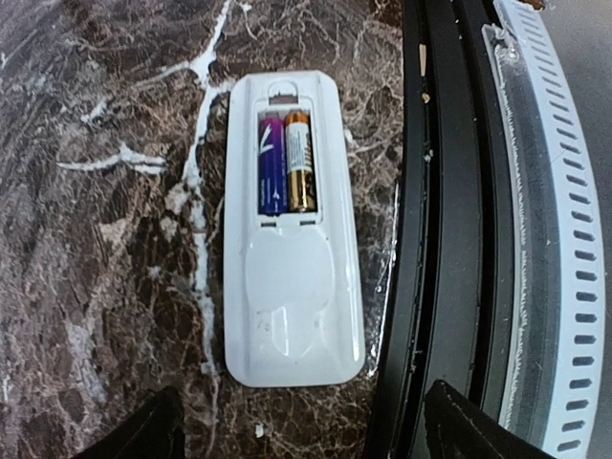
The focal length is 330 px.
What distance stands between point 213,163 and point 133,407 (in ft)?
0.374

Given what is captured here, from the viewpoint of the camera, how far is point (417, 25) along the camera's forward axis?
17.4cm

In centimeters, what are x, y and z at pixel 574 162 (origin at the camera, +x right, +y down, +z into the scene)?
(16.1, -4.0, 14.1)

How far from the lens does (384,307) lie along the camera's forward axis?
4.91 inches

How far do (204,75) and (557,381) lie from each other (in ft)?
0.781

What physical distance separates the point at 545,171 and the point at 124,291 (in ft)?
0.708

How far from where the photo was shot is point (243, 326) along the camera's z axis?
106 millimetres

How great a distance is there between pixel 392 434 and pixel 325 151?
116 millimetres

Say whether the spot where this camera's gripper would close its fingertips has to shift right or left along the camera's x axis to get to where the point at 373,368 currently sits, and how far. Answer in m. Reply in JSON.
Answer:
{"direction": "right", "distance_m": 0.027}

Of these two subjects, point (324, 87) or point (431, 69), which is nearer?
point (324, 87)

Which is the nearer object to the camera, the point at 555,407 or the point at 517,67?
the point at 555,407

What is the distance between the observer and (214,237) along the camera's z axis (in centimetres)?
13.4

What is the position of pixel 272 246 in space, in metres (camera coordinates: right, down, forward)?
(-0.009, 0.005, 0.112)

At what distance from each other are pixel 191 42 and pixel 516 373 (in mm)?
245

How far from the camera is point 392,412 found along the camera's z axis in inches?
4.41

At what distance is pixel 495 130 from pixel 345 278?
0.121 meters

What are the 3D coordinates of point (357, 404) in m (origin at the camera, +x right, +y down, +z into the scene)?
(0.023, 0.067, 0.114)

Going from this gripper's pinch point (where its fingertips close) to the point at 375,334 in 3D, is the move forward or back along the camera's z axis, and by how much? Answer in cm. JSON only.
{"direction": "forward", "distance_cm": 2.9}

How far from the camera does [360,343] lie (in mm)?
106

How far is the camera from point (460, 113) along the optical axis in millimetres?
152

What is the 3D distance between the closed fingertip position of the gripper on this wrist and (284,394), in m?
0.026

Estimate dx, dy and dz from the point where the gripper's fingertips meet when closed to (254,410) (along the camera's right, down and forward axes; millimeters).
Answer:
(-19, 16, 21)

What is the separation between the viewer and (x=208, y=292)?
12.7 centimetres

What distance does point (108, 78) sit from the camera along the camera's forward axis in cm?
16.4

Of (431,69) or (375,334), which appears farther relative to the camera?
(431,69)
